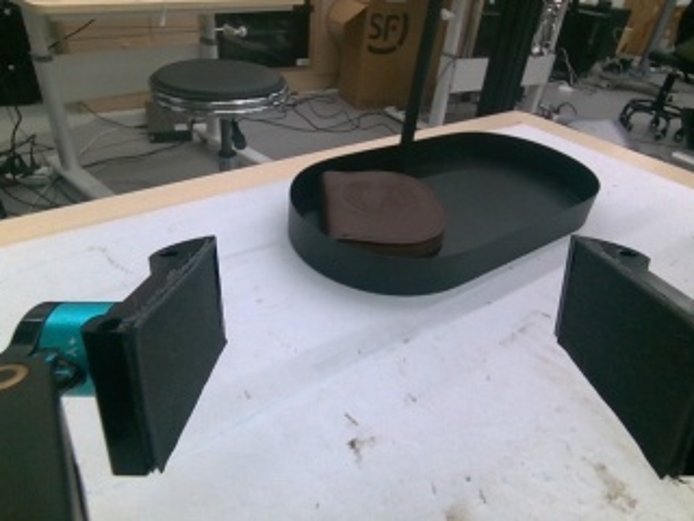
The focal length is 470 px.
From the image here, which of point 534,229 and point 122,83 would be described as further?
point 122,83

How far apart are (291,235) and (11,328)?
17.1cm

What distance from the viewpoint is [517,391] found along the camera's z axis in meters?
0.248

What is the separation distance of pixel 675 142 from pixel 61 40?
3077mm

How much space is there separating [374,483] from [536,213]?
11.88 inches

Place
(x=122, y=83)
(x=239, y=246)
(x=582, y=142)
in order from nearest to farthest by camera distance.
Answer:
(x=239, y=246) < (x=582, y=142) < (x=122, y=83)

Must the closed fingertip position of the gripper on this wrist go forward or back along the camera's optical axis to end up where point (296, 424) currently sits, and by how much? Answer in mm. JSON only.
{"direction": "forward", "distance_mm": 106}

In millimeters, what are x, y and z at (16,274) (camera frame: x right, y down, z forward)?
(-204, 9, 289)

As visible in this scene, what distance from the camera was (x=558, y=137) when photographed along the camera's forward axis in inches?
23.93

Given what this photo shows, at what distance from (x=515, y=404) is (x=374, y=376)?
2.89 inches

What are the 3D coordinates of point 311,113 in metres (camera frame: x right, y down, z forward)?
(-0.187, -0.769, 2.474)

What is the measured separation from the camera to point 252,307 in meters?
0.283

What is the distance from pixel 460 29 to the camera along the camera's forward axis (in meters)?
2.072

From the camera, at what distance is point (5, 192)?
1576 millimetres

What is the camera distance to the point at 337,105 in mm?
2643

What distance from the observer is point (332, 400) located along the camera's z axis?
0.765 feet

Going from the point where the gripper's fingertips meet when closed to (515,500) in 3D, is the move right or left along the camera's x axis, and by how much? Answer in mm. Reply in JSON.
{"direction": "right", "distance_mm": 61}

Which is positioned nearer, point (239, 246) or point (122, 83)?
point (239, 246)

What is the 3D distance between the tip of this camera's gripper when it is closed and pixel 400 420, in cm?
13.4

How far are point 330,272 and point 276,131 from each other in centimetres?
205.9

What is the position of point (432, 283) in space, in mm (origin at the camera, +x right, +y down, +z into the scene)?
(55, 15, 303)

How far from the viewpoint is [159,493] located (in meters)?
0.188

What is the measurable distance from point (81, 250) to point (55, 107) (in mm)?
1477

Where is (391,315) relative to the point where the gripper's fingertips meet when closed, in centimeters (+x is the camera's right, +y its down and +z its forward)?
(1.7, 2.6, 17.5)

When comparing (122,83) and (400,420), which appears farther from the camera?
(122,83)

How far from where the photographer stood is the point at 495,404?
9.42 inches

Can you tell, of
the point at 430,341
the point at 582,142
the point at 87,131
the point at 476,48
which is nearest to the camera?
the point at 430,341
